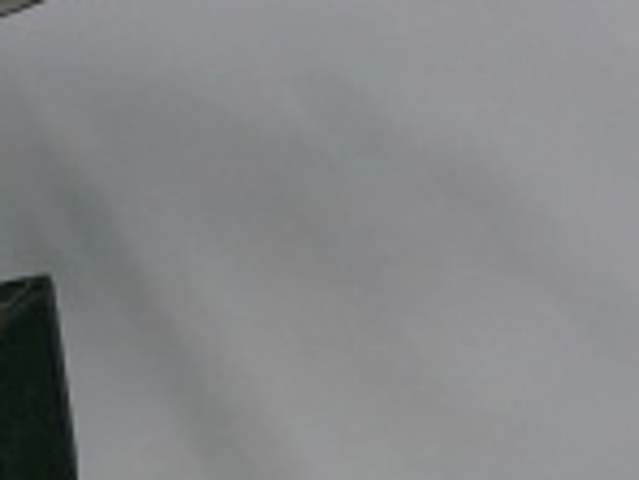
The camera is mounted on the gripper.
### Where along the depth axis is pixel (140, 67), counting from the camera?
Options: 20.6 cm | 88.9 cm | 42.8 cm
42.8 cm

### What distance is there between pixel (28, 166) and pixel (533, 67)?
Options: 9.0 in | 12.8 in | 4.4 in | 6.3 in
9.0 in

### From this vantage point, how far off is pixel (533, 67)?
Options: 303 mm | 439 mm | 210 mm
439 mm

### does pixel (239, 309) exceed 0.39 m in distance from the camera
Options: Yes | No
No

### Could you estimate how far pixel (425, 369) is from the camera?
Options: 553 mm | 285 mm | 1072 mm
285 mm

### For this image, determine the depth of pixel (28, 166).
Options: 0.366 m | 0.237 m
0.366 m

